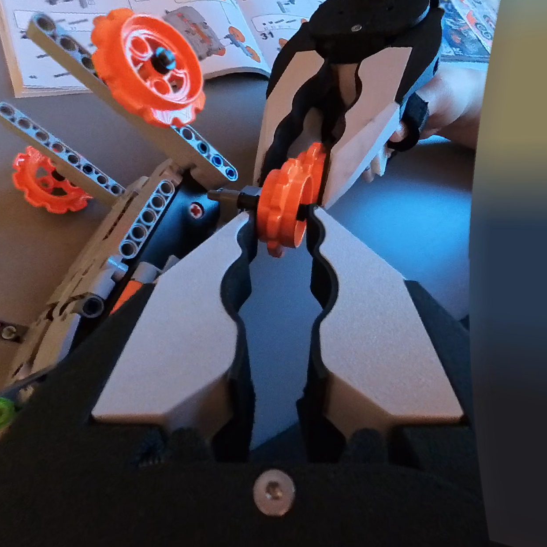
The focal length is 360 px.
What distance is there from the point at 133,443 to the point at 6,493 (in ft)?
0.060

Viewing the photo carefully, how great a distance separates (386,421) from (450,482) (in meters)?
0.012

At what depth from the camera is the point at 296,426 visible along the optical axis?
0.203 m

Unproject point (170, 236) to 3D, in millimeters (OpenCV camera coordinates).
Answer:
(-40, -15, 139)

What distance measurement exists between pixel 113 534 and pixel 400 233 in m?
0.264

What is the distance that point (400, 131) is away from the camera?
19.4 cm

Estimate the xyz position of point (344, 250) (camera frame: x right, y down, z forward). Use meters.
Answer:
(0.022, -0.007, 0.106)

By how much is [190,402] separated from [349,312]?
0.132ft

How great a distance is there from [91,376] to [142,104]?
0.082 meters

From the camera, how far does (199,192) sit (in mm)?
152

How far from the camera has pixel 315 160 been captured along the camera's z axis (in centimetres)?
16.1

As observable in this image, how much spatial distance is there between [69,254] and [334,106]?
185 mm

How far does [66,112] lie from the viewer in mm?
227

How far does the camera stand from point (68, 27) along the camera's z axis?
9.70 inches

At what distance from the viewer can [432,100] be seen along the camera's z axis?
0.694ft

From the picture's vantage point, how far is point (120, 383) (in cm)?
7.3

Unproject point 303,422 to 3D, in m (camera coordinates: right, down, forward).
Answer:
(0.017, 0.081, 0.203)

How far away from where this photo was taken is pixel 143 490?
54 mm
